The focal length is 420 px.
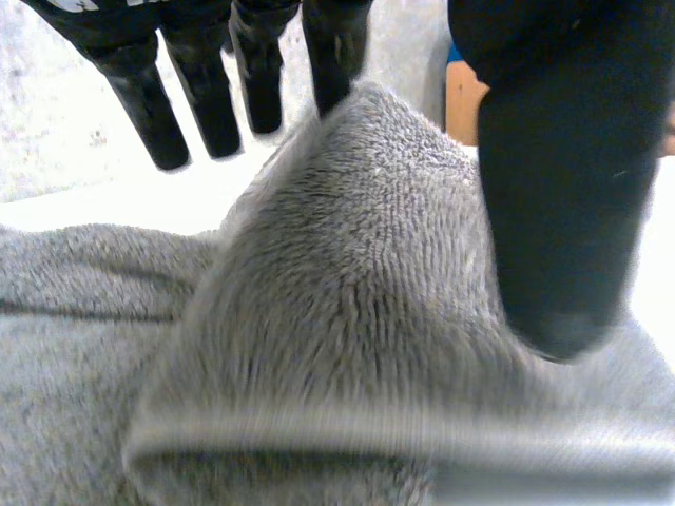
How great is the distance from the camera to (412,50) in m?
1.088

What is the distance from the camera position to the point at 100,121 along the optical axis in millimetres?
641

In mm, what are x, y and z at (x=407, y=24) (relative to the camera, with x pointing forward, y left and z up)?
(1057, -178, 597)

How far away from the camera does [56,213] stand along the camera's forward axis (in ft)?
1.726

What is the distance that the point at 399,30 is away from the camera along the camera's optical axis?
105.2 centimetres

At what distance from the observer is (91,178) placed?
2.121 feet

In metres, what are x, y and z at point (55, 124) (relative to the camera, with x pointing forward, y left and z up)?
(0.600, 0.414, 0.193)

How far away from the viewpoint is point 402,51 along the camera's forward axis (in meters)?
1.074

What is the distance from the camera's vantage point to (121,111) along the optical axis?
2.157ft

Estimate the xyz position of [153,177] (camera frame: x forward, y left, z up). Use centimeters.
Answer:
(70.1, 31.4, 13.4)

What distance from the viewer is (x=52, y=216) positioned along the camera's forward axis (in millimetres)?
518

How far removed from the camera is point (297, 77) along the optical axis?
88.5 cm

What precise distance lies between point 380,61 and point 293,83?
293 mm
